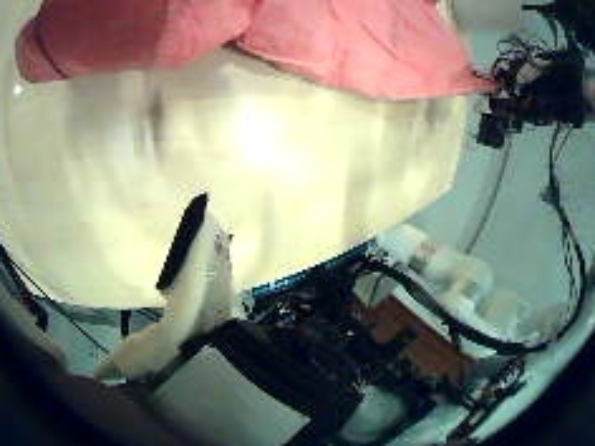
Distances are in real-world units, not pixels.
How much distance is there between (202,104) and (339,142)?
0.18m

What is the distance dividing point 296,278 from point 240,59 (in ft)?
1.43

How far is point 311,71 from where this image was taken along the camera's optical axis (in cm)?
15.4

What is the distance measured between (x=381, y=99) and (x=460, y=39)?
16.93 inches

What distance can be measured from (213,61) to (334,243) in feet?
1.11

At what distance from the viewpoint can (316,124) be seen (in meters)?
0.21

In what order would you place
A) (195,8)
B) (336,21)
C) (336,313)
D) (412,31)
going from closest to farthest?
(195,8) < (336,21) < (412,31) < (336,313)

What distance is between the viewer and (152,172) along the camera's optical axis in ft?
0.52

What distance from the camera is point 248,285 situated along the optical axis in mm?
325

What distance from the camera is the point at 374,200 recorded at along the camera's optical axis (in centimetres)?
35.9

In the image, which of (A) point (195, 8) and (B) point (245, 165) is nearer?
(A) point (195, 8)

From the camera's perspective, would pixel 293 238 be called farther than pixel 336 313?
No

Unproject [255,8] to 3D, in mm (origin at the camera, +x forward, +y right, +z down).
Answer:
(72, -31, -141)

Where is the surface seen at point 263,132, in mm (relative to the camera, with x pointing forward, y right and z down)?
(187, -38, -95)

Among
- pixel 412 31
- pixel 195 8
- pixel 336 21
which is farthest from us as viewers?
pixel 412 31

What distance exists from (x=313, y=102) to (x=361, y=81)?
73 millimetres

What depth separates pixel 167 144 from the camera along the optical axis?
15.1cm

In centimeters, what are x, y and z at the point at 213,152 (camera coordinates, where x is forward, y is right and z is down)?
(17.6, -8.7, -6.6)

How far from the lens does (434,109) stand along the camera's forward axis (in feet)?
1.04

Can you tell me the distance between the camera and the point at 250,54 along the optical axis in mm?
129

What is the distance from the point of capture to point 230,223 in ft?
0.78

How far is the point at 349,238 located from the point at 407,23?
0.40 metres

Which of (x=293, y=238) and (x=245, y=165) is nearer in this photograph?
(x=245, y=165)
